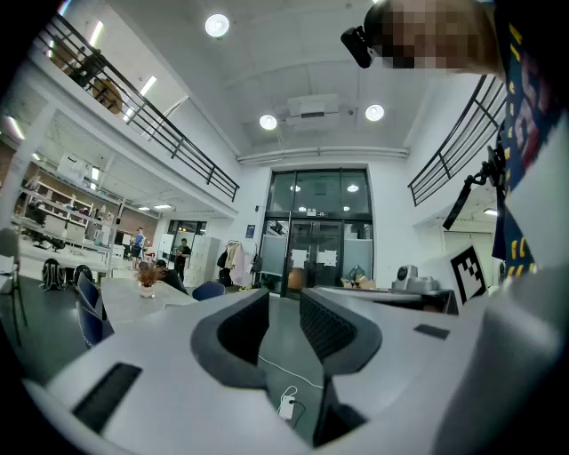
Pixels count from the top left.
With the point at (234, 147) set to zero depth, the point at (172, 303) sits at -3.6 metres.
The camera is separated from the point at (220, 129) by 3.5 metres.
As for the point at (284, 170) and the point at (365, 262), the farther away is the point at (284, 170).
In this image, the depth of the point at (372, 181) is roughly 3.7 metres.
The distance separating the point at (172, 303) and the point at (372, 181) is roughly 5.0 metres.
